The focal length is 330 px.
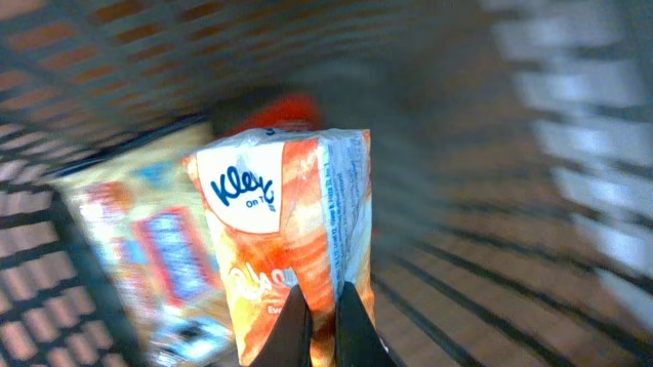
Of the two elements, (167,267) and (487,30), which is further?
(167,267)

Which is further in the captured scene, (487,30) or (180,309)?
(180,309)

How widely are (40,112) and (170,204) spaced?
0.12 meters

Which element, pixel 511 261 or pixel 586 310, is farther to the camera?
pixel 511 261

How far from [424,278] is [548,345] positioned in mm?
123

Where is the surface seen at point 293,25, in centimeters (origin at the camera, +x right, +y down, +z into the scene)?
(-2.5, -11.9, 25.0)

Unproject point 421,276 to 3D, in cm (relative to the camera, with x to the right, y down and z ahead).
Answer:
(9.1, 8.9, 31.7)

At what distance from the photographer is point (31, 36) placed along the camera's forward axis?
150mm

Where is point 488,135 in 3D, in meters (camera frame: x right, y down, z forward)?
(0.137, -0.040, 0.280)

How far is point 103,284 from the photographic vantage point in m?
0.30

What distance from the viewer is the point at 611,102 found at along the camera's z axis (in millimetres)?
185

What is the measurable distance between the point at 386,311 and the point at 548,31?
0.24m

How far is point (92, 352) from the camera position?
0.28 meters

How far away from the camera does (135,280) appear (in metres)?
0.31

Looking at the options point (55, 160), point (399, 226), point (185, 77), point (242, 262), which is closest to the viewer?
point (242, 262)

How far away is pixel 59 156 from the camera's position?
0.925 feet

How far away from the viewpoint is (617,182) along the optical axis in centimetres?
20.2

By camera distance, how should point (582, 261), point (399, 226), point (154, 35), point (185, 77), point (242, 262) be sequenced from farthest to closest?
point (399, 226)
point (185, 77)
point (582, 261)
point (154, 35)
point (242, 262)

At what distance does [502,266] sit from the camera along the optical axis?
0.27 metres

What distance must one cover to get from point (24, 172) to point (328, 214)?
0.31 meters

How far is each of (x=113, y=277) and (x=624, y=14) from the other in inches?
16.08

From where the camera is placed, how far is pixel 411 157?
0.38 m

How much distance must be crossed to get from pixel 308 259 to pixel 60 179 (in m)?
0.32
